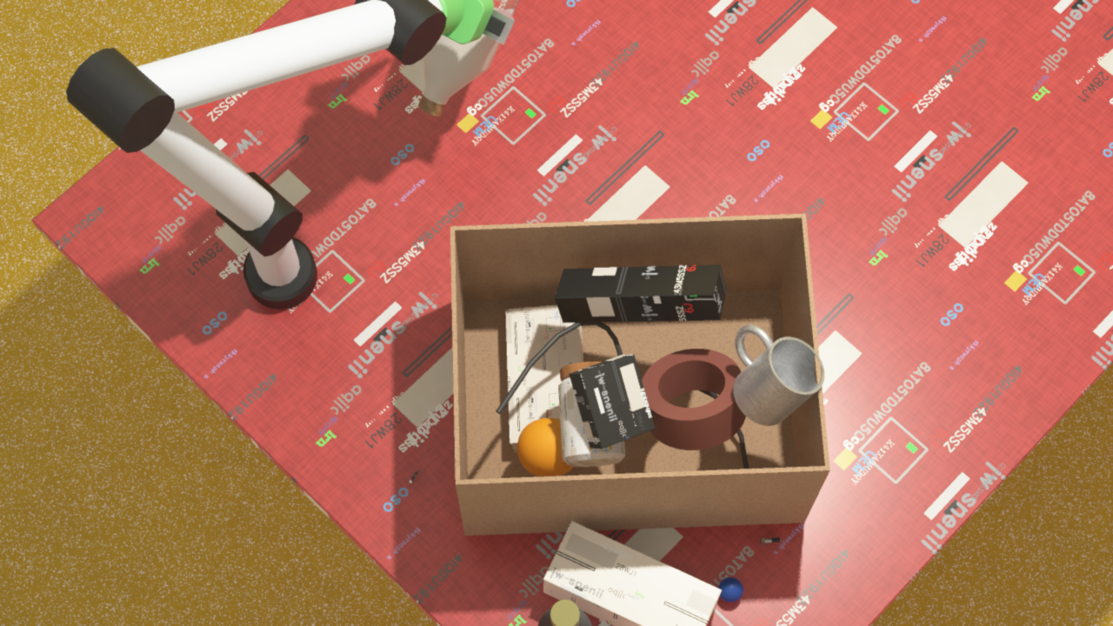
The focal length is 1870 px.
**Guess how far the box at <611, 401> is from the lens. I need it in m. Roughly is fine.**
2.0

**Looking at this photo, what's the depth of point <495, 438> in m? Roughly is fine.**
2.2

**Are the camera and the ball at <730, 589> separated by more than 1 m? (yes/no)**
yes

